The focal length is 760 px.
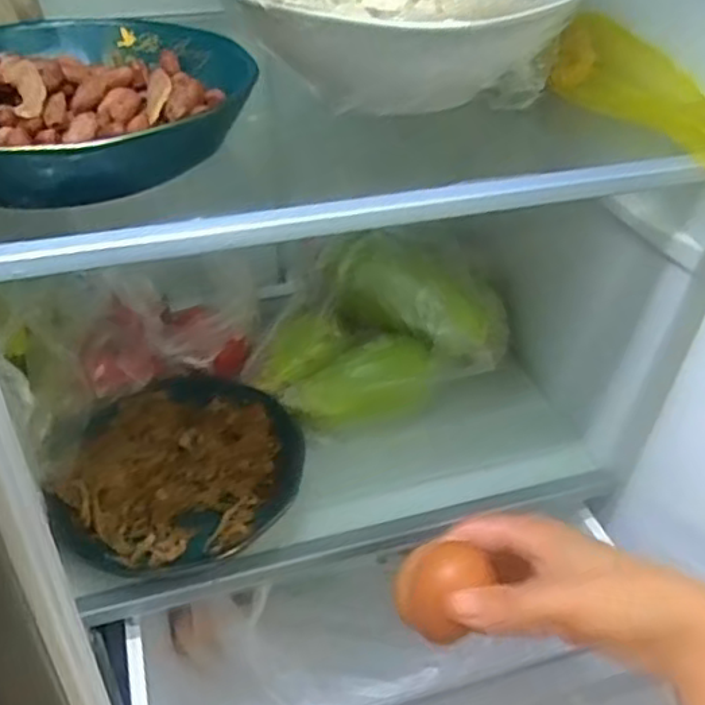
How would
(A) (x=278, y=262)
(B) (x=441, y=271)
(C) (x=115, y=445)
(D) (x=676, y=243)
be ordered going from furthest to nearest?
(A) (x=278, y=262)
(B) (x=441, y=271)
(C) (x=115, y=445)
(D) (x=676, y=243)

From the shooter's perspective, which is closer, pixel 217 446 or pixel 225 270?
pixel 217 446

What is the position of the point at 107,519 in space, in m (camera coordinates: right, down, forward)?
(-0.155, 0.105, 0.485)

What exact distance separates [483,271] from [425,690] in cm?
33.5

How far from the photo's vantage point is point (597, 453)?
1.790ft

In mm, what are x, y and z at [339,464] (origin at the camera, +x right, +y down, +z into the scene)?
(-10, 81, 550)

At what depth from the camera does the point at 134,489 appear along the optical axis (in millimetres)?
495

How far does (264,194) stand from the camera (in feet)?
2.162

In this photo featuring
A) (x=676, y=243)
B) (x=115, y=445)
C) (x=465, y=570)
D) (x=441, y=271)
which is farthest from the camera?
(x=441, y=271)

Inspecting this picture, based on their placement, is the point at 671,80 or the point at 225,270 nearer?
the point at 671,80

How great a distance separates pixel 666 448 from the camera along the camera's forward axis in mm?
474

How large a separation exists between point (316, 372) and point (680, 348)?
25.7 centimetres

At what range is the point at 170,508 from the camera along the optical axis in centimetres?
49.7

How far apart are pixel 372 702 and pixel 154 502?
203 mm

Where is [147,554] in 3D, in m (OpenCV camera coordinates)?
(-0.125, 0.124, 0.471)

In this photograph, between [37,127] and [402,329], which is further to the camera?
[402,329]

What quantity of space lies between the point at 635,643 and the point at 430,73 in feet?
0.949

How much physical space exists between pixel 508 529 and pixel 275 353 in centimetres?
23.5

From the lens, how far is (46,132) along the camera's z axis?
0.308 m

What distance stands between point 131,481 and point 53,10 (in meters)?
0.345

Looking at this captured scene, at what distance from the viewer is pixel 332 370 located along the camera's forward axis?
0.554 meters

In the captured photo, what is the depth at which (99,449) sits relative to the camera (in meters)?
0.512

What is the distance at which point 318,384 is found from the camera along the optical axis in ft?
1.809
